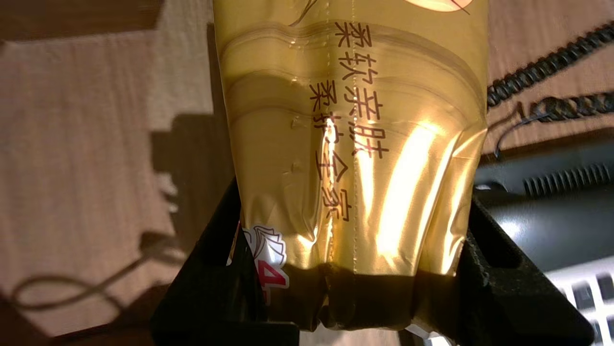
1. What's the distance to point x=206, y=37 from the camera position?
19.8cm
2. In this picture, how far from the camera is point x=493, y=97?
21.6cm
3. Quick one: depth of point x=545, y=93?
22.0cm
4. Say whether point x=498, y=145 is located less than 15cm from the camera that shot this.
no
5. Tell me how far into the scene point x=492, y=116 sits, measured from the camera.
21.7cm
